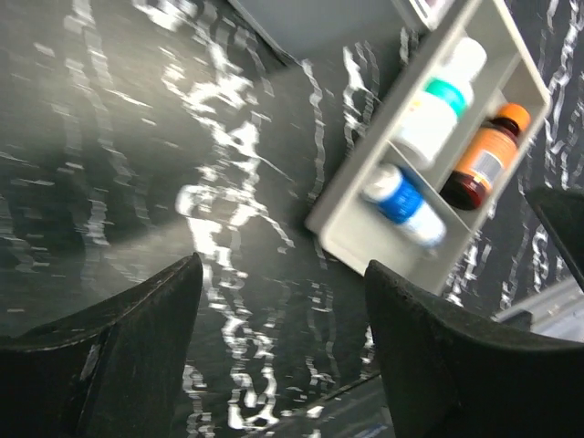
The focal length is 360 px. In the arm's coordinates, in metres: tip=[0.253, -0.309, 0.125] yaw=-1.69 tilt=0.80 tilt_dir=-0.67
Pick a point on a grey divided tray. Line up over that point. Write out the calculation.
Grey divided tray: pixel (351, 230)
Spot straight below the gripper: (209, 220)
Gap right in the picture ~ 0.119 m
Gap up in the picture ~ -0.020 m
Picture right, in the arm's axes = (cos(yaw), sin(yaw)) = (cos(-1.69), sin(-1.69)) = (-0.119, -0.993)
Picture up, in the arm's axes = (-sin(yaw), cos(yaw)) = (0.993, -0.119)
Move = gap right * picture right + gap up * picture up = 0.119 * (-0.119, -0.993) + (-0.020) * (0.993, -0.119) = (-0.034, -0.116) m
Goal = tip + move = (0.253, -0.309) + (-0.034, -0.116) = (0.219, -0.425) m
Distance to move = sqrt((-0.034)**2 + (-0.116)**2) = 0.121 m
Lined up already (within 0.02 m)? 0.121 >= 0.02, so no
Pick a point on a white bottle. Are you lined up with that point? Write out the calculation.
White bottle: pixel (436, 109)
Spot straight below the gripper: (209, 220)
Gap right in the picture ~ 0.153 m
Gap up in the picture ~ 0.075 m
Picture right, in the arm's axes = (cos(yaw), sin(yaw)) = (cos(-1.69), sin(-1.69)) = (-0.119, -0.993)
Picture up, in the arm's axes = (-sin(yaw), cos(yaw)) = (0.993, -0.119)
Move = gap right * picture right + gap up * picture up = 0.153 * (-0.119, -0.993) + 0.075 * (0.993, -0.119) = (0.056, -0.161) m
Goal = tip + move = (0.253, -0.309) + (0.056, -0.161) = (0.309, -0.470) m
Distance to move = sqrt(0.056**2 + (-0.161)**2) = 0.170 m
Lined up (within 0.02 m)? 0.170 >= 0.02, so no
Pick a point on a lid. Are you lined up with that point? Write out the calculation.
Lid: pixel (514, 111)
Spot straight below the gripper: (209, 220)
Gap right in the picture ~ 0.265 m
Gap up in the picture ~ 0.079 m
Picture right, in the arm's axes = (cos(yaw), sin(yaw)) = (cos(-1.69), sin(-1.69)) = (-0.119, -0.993)
Picture up, in the arm's axes = (-sin(yaw), cos(yaw)) = (0.993, -0.119)
Move = gap right * picture right + gap up * picture up = 0.265 * (-0.119, -0.993) + 0.079 * (0.993, -0.119) = (0.047, -0.273) m
Goal = tip + move = (0.253, -0.309) + (0.047, -0.273) = (0.300, -0.582) m
Distance to move = sqrt(0.047**2 + (-0.273)**2) = 0.277 m
Lined up (within 0.02 m)? 0.277 >= 0.02, so no
